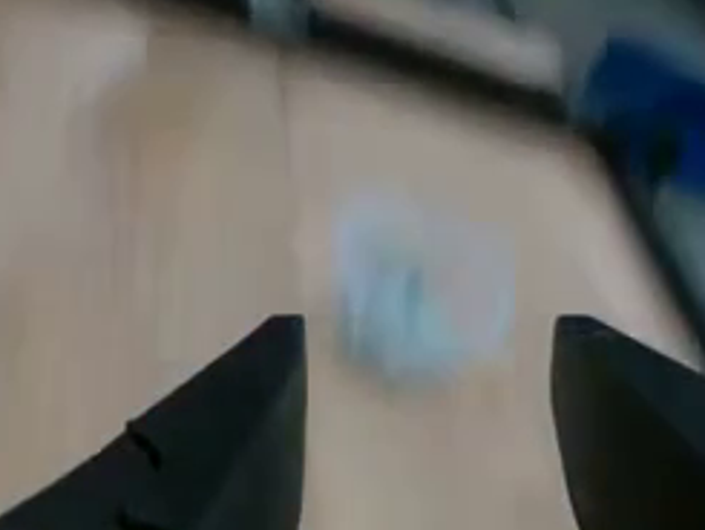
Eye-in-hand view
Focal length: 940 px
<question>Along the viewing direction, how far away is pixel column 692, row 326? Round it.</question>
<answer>approximately 0.67 metres</answer>
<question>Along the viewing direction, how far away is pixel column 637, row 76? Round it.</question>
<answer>approximately 2.72 metres</answer>
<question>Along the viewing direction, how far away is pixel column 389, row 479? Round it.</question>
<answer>approximately 0.45 metres</answer>
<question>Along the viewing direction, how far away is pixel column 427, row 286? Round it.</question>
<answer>approximately 0.57 metres</answer>
